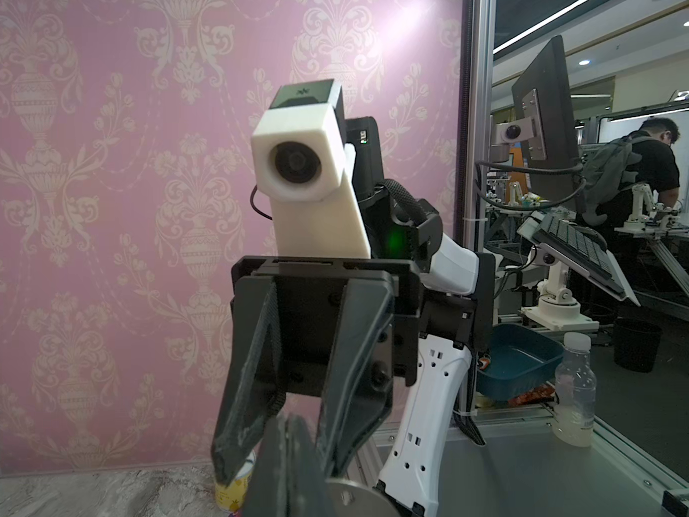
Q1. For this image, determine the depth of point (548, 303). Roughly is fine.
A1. Approximately 126cm.

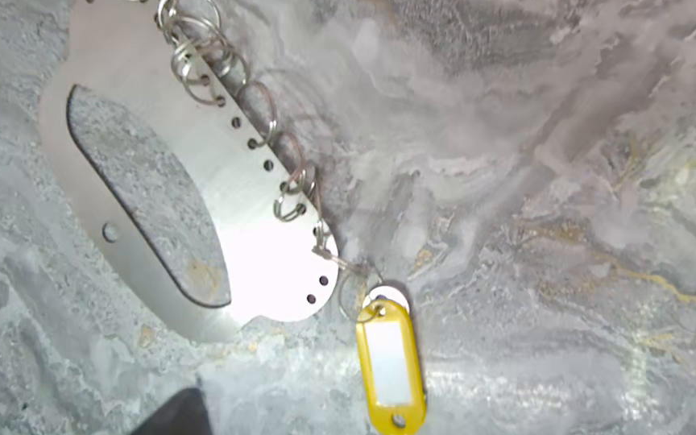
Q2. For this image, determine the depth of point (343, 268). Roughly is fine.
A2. Approximately 22cm.

